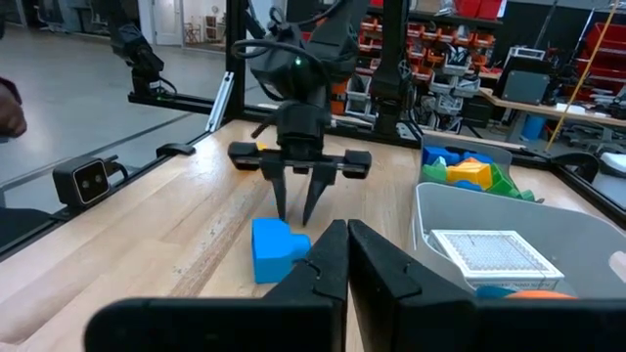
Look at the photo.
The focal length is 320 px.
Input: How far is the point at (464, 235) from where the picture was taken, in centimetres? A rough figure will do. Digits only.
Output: 31
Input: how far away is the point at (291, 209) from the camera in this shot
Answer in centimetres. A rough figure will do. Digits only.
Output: 43
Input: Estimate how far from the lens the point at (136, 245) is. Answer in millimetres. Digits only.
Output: 331
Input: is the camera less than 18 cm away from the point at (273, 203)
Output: Nope.
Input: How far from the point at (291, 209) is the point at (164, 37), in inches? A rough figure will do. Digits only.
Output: 213
